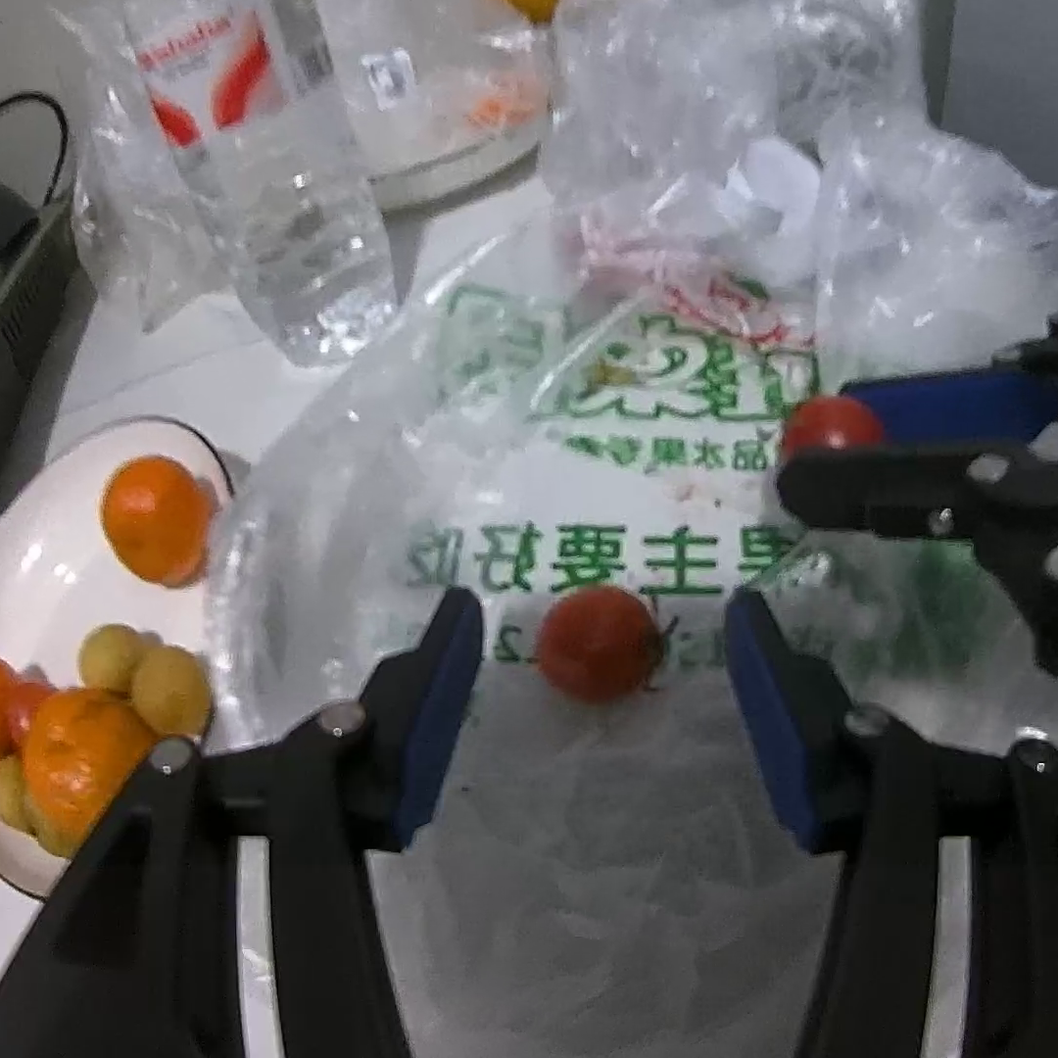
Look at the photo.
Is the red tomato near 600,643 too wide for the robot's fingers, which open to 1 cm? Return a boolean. true
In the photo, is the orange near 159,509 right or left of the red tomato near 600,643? left
